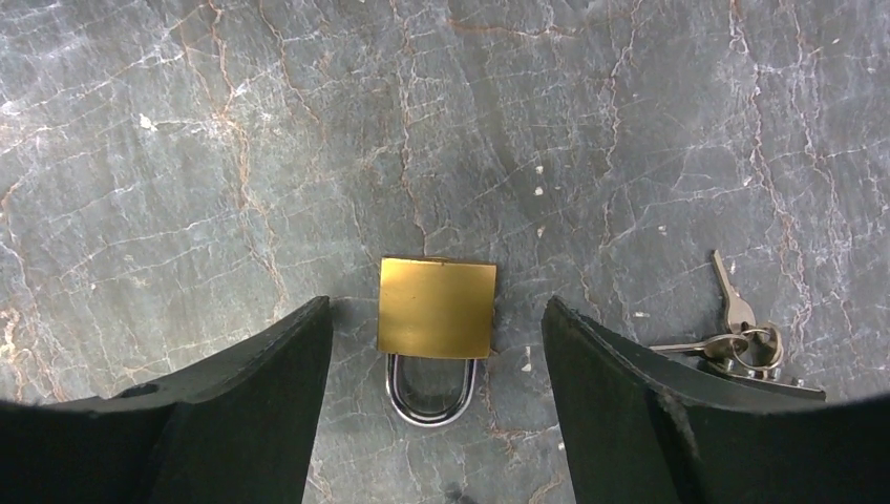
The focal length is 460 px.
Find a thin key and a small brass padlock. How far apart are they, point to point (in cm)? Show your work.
Thin key: pixel (740, 314), depth: about 15.5 cm
Small brass padlock: pixel (437, 291), depth: about 14.2 cm
Difference across the image: about 10.5 cm
Depth difference = 15.5 - 14.2 = 1.3 cm
Straight-line distance = sqrt(difference across the image^2 + depth difference^2) = sqrt(10.5^2 + 1.3^2) = 10.6 cm
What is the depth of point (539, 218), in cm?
15.4
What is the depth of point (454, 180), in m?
0.15
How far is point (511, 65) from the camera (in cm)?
15.0
